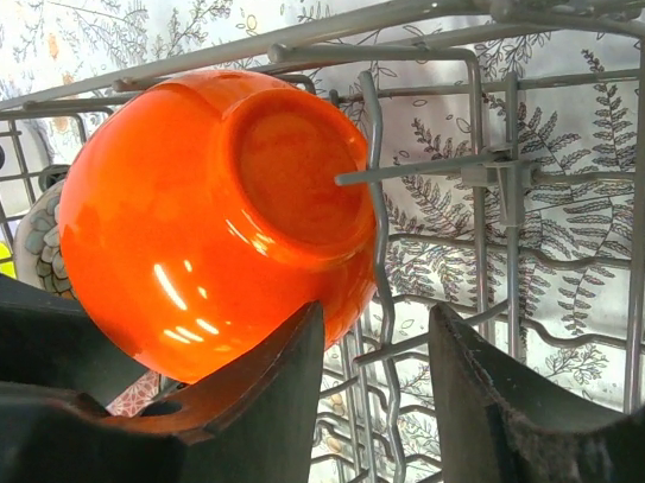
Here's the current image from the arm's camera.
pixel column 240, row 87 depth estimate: 16.0 cm
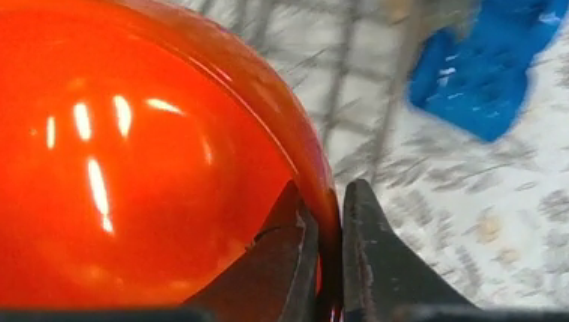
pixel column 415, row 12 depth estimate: 33.3 cm
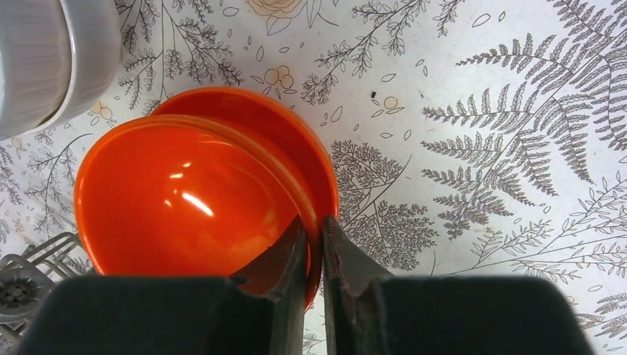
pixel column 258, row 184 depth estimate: 17.0 cm
